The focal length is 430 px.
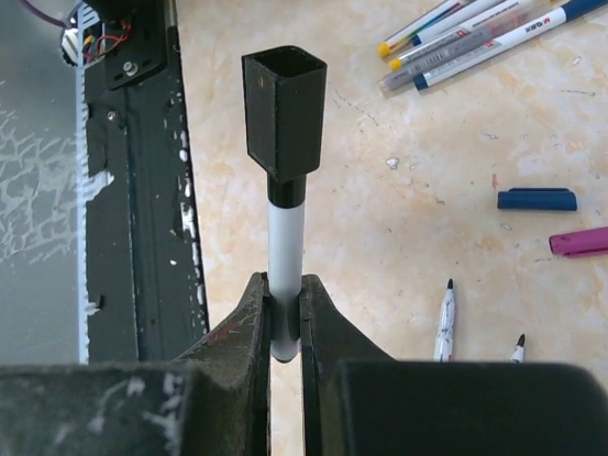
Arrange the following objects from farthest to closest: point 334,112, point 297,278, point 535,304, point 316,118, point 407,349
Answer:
point 334,112
point 407,349
point 535,304
point 297,278
point 316,118

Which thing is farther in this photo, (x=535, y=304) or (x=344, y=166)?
(x=344, y=166)

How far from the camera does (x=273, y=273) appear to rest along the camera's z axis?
4.58 inches

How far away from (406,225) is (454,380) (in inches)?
10.28

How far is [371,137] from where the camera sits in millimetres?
313

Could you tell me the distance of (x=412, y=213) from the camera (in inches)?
11.36

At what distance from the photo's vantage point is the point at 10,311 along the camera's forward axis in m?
0.411

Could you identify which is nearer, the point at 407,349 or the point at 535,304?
the point at 535,304

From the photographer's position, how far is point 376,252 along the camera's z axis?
0.959 ft

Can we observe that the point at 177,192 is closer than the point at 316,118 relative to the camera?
No

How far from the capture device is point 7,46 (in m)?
0.526

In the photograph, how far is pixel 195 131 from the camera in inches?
15.02

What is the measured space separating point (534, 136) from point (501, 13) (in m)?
0.089

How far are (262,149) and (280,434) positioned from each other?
9.97 inches

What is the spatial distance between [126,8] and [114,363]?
0.341m

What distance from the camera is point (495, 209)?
26.9 cm

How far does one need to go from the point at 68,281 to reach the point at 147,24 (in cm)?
26.1

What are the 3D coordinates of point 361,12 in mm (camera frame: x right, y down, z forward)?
(46, -172, 342)

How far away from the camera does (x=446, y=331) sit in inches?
10.06

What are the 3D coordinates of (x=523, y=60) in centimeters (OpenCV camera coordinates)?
(14.6, -11.1, 28.2)

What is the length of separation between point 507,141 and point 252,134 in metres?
0.236

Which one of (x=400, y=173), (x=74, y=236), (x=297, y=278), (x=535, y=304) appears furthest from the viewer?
(x=74, y=236)

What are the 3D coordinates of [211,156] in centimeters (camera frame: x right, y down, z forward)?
(-7.9, -6.1, 36.8)
